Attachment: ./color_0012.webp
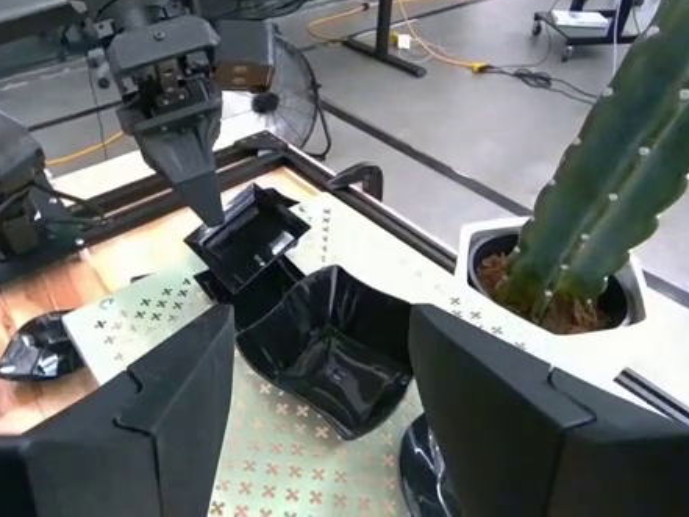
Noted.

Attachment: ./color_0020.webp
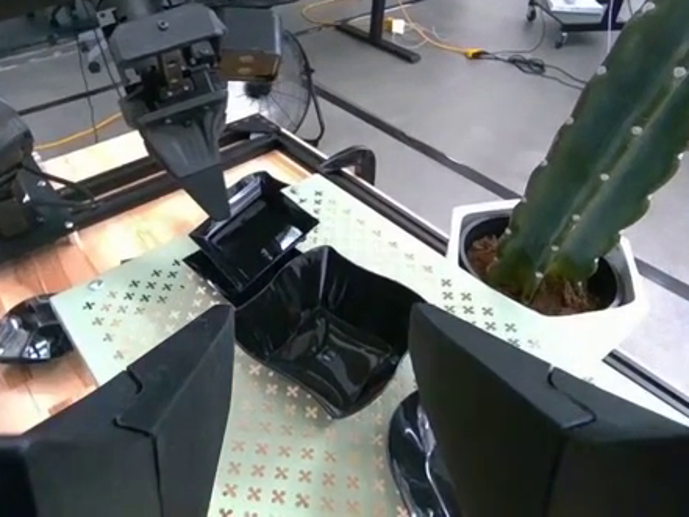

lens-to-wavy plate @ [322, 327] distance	0.29m
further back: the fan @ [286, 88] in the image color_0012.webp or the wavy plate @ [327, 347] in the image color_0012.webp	the fan
